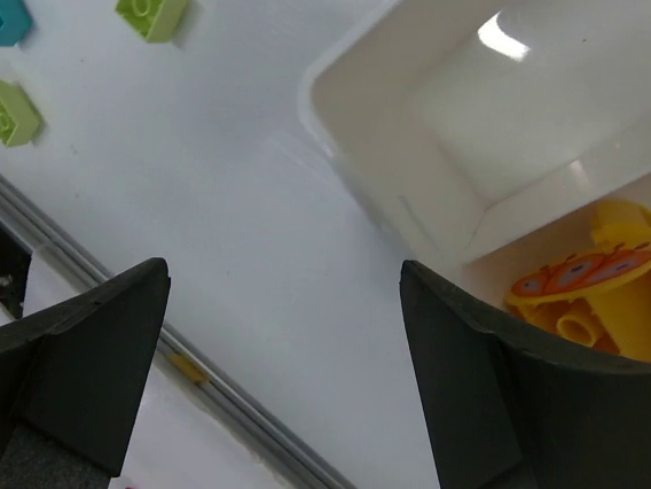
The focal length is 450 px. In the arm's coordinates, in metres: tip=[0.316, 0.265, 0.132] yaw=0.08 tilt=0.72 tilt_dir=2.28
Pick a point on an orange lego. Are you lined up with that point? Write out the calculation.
Orange lego: pixel (582, 282)
Going straight down, the gripper lands at: (390, 186)
Error right in the picture ≈ 0.090 m
Error up in the picture ≈ -0.007 m
Picture right, in the arm's axes = (cos(yaw), sin(yaw)) = (cos(0.08), sin(0.08)) = (0.997, 0.080)
Picture up, in the arm's axes = (-sin(yaw), cos(yaw)) = (-0.080, 0.997)
Move = error right × picture right + error up × picture up = 0.090 × (0.997, 0.080) + (-0.007) × (-0.080, 0.997) = (0.090, 0.000) m
Target = tip + move = (0.316, 0.265) + (0.090, 0.000) = (0.406, 0.265) m
Distance to move = √(0.090² + 0.000²) = 0.090 m
Lined up (within 0.02 m)? 0.090 ≥ 0.02, so no
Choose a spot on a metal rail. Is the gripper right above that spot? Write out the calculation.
Metal rail: pixel (210, 380)
Going straight down, the gripper lands at: (390, 186)
Error right in the picture ≈ -0.144 m
Error up in the picture ≈ -0.186 m
Picture right, in the arm's axes = (cos(yaw), sin(yaw)) = (cos(0.08), sin(0.08)) = (0.997, 0.080)
Picture up, in the arm's axes = (-sin(yaw), cos(yaw)) = (-0.080, 0.997)
Move = error right × picture right + error up × picture up = -0.144 × (0.997, 0.080) + (-0.186) × (-0.080, 0.997) = (-0.129, -0.197) m
Target = tip + move = (0.316, 0.265) + (-0.129, -0.197) = (0.187, 0.068) m
Distance to move = √((-0.129)² + (-0.197)²) = 0.235 m
Lined up (within 0.02 m)? 0.235 ≥ 0.02, so no
